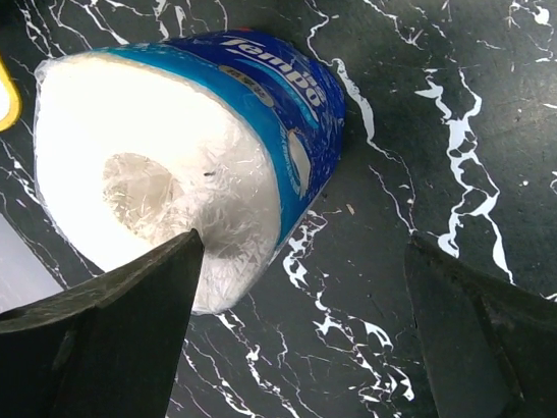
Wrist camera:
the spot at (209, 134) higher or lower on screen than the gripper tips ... higher
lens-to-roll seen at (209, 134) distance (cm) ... 12.9
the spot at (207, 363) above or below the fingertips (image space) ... below
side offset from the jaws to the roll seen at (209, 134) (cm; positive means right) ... -2.9
